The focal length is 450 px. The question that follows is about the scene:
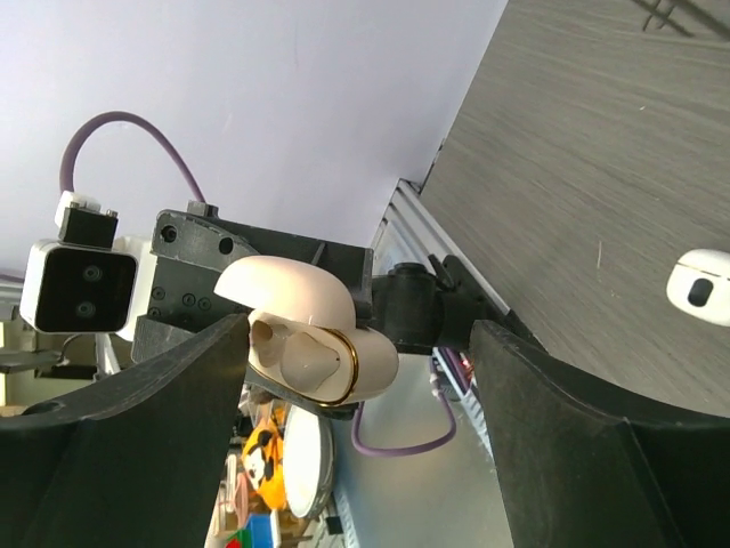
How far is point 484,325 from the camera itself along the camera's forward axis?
5.20 inches

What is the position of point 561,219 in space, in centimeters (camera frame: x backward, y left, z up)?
(-42.1, -18.5, 5.1)

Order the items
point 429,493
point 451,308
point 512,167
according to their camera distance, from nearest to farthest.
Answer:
1. point 451,308
2. point 512,167
3. point 429,493

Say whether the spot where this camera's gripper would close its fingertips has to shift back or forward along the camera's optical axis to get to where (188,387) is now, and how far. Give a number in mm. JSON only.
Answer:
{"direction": "back", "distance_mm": 54}

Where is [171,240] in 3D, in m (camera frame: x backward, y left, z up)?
(-0.202, 0.088, 0.015)

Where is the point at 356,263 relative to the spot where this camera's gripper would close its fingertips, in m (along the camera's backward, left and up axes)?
(-0.061, 0.002, 0.023)

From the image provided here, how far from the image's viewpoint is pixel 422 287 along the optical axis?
429 millimetres

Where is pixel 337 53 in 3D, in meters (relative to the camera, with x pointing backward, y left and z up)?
(-0.589, 0.039, 0.292)

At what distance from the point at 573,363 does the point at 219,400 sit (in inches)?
13.85

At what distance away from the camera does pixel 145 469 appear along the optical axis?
7.7cm

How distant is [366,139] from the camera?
672 millimetres

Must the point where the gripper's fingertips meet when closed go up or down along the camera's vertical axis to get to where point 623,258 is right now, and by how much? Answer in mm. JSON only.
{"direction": "up", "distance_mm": 30}

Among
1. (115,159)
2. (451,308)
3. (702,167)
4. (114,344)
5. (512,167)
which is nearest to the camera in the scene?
(702,167)

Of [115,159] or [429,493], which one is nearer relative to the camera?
[429,493]

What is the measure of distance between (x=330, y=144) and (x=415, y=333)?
0.359 metres

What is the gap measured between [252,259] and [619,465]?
0.341ft

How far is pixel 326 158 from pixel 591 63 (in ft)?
1.225

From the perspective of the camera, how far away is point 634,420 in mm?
62

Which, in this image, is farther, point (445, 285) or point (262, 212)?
point (262, 212)

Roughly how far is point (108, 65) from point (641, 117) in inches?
22.50

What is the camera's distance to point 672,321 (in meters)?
0.319

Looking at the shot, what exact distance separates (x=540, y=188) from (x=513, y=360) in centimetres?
39.2

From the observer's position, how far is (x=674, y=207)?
32.8cm

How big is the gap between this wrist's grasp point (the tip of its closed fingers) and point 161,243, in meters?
0.108

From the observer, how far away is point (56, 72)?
0.518 metres

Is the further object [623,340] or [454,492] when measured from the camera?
[454,492]

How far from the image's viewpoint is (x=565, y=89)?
43.9 cm
